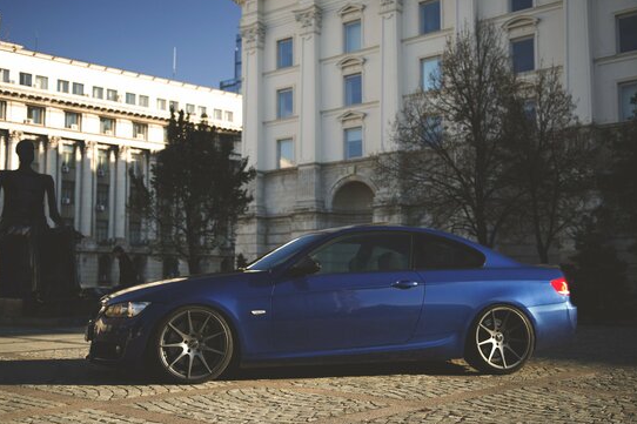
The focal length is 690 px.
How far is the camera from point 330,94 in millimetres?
44655

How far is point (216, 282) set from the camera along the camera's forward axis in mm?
6086

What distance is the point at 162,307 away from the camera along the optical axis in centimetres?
588

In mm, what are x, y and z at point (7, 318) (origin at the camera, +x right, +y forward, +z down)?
(-6439, 14229, 2215)

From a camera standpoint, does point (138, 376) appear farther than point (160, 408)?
Yes

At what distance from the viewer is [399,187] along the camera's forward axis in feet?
93.8

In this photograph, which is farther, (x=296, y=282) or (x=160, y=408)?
(x=296, y=282)

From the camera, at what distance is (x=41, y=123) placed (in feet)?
203

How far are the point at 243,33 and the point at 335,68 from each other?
845cm

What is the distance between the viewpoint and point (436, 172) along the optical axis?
84.0ft

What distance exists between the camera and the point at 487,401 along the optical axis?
17.3 feet

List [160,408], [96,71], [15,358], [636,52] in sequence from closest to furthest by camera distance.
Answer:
[160,408] < [15,358] < [636,52] < [96,71]

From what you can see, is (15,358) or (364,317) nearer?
(364,317)

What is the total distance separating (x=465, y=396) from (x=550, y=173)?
64.7ft

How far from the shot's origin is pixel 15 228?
46.0 ft

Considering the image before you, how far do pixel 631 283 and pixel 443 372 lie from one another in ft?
93.8

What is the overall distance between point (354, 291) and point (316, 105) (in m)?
38.9

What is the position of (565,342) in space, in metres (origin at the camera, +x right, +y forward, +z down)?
(2.53, 7.09, 1.33)

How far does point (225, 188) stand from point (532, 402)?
81.8 feet

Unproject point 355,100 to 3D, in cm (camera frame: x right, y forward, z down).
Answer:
(234, 4383, -706)

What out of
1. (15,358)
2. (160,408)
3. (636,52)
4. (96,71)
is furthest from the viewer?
(96,71)

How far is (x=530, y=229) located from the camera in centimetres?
2973

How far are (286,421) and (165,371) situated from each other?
1809 mm
